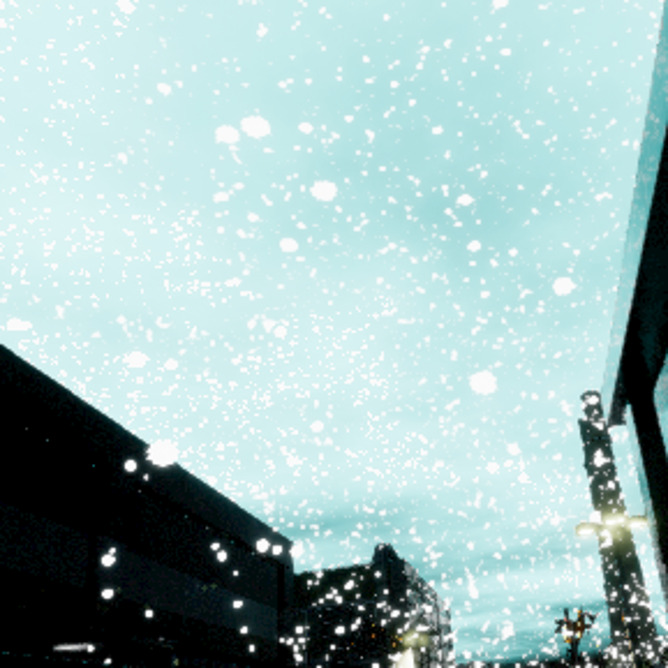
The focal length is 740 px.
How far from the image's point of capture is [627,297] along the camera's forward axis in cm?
1125

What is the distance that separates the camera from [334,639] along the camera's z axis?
2673 centimetres

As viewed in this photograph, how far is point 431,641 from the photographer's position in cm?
5569

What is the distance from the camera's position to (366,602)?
47.9m

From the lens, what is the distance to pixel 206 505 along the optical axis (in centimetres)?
2038

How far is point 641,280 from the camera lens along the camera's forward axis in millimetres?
10458

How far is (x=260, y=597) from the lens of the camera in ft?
77.1
